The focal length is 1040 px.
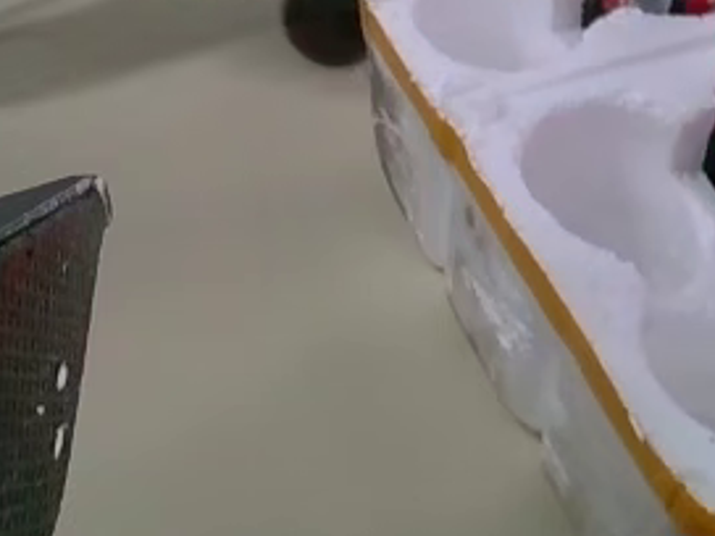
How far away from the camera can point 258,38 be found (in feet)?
1.747

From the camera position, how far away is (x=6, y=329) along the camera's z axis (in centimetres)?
7.4

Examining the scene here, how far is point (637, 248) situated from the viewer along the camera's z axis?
0.365m

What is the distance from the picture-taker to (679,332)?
1.085ft

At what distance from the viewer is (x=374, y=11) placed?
1.315 feet

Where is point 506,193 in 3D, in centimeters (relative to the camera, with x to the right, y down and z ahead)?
(4.9, -2.5, 34.5)

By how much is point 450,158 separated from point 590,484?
0.385ft

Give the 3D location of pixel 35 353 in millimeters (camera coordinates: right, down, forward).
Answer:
(-25, 6, 80)

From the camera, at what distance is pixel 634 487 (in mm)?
307

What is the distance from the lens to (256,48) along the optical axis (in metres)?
0.526

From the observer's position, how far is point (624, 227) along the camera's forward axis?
14.51 inches

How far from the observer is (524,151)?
0.362 m

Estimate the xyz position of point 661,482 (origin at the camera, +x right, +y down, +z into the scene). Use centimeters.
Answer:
(8.1, 5.7, 28.8)
